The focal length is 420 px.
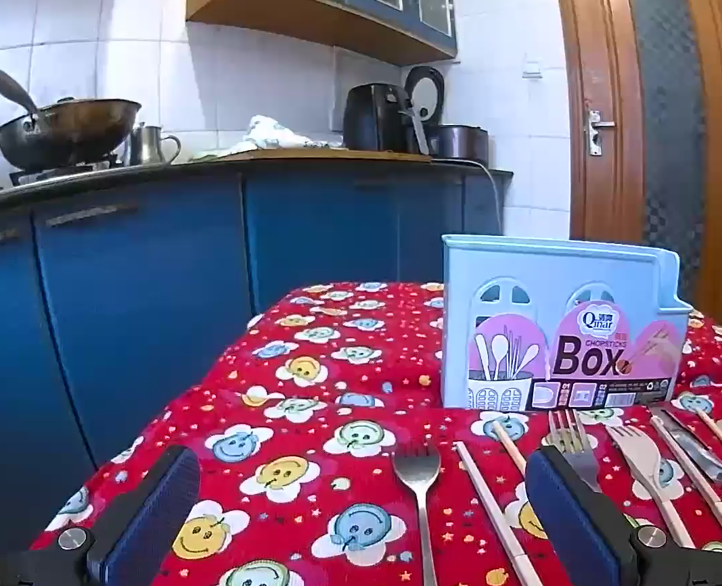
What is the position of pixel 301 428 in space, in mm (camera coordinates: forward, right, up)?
(246, -37, -83)

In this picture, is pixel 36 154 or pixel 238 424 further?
pixel 36 154

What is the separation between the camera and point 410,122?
4.288 feet

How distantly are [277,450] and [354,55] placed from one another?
67.27 inches

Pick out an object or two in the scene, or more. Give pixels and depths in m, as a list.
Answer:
- steel fork [430,578]: 0.134 m

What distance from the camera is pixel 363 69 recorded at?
1.596 metres

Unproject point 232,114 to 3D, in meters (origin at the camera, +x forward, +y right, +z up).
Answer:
(1.213, -0.409, 0.579)

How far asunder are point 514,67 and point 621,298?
163.7 cm

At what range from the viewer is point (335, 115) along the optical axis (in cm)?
153.8

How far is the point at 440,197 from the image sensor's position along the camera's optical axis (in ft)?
4.108

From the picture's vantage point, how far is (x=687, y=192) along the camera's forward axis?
1154 mm

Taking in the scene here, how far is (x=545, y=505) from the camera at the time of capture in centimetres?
9.0

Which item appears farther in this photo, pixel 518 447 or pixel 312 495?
pixel 518 447

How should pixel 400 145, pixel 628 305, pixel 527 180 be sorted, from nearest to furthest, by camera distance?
pixel 628 305 < pixel 400 145 < pixel 527 180

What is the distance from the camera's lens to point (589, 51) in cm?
124.2

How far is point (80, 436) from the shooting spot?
536 mm

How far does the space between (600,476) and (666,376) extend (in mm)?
126

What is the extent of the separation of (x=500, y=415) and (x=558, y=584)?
0.132 m
